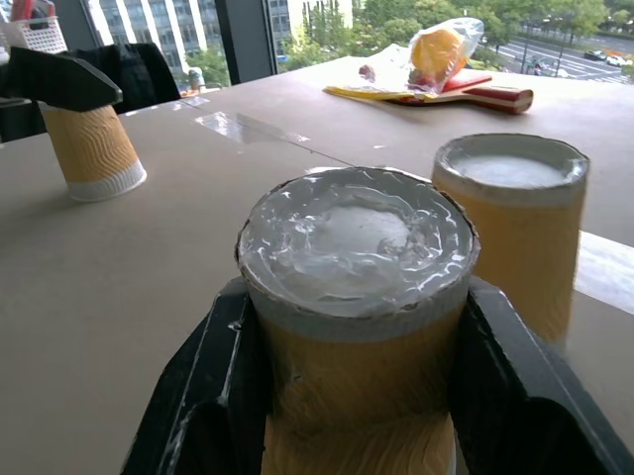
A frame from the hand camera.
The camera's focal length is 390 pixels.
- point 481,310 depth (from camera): 7 centimetres
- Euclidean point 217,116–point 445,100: 31 centimetres
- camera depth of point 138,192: 37 centimetres
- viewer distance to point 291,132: 47 centimetres
